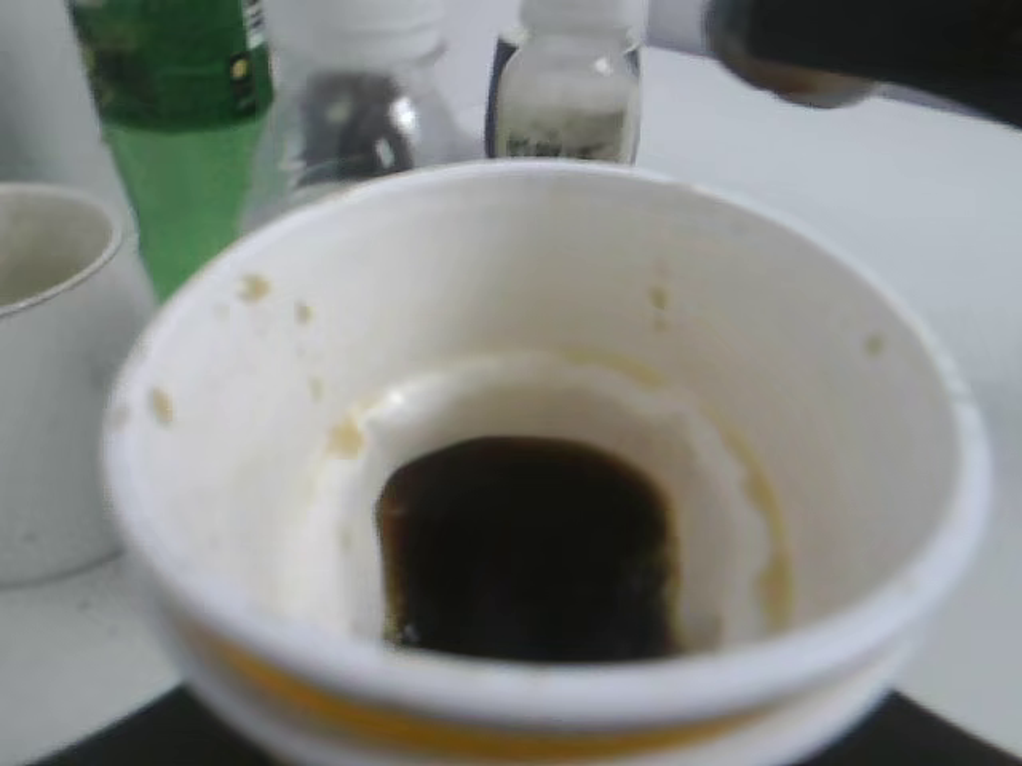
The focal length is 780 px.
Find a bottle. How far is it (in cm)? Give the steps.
Position in the image: (569, 91)
Edge pixels: (503, 75), (638, 82)
Span in pixels = √((638 − 503)² + (82 − 75)²) = 135 px
Real span ≈ 5.0 cm
Distance from the camera = focal length × real span / span in pixels = 780 × 5.0 / 135 = 28.9 cm
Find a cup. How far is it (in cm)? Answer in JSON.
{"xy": [75, 304], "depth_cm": 19.7}
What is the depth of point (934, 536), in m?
0.06
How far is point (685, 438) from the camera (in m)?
0.10
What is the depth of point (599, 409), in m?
0.10
